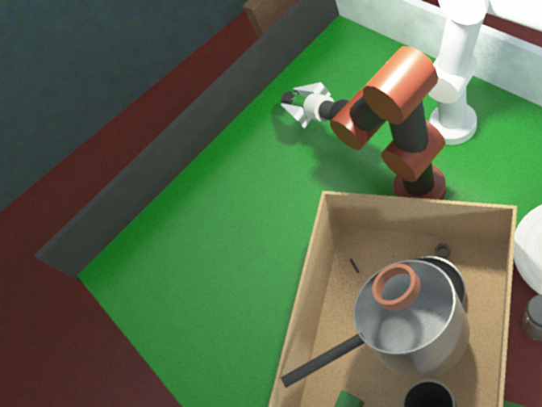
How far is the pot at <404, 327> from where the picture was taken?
41.6 in
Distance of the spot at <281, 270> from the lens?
50.3 in
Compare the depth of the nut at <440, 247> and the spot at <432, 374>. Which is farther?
The nut at <440, 247>
